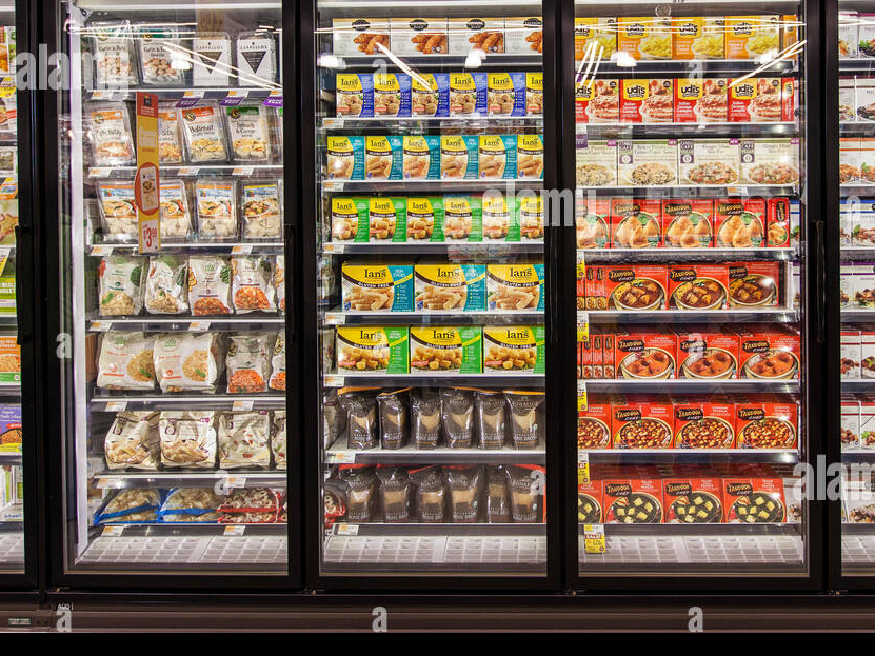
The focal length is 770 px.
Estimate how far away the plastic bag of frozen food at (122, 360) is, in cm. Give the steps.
Endpoints: (126, 332), (126, 389)
Actual size ≈ 24.9 cm
Size in the image = 389 − 332 = 57 px
Distance from the camera = focal length × actual size ÷ size in the image = 770 × 24.9 ÷ 57 = 336.4 cm
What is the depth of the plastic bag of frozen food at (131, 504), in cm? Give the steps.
Endpoints: (98, 511), (159, 508)
Actual size ≈ 26.6 cm
Size in the image = √((159 − 98)² + (511 − 508)²) = 61 px
Distance from the camera = focal length × actual size ÷ size in the image = 770 × 26.6 ÷ 61 = 335.8 cm
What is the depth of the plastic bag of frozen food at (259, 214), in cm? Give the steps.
Endpoints: (261, 181), (261, 240)
Actual size ≈ 25.6 cm
Size in the image = 240 − 181 = 59 px
Distance from the camera = focal length × actual size ÷ size in the image = 770 × 25.6 ÷ 59 = 334.1 cm
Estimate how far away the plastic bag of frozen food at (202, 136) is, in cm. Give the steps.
Endpoints: (199, 104), (208, 162)
Actual size ≈ 25.1 cm
Size in the image = √((208 − 199)² + (162 − 104)²) = 59 px
Distance from the camera = focal length × actual size ÷ size in the image = 770 × 25.1 ÷ 59 = 327.6 cm
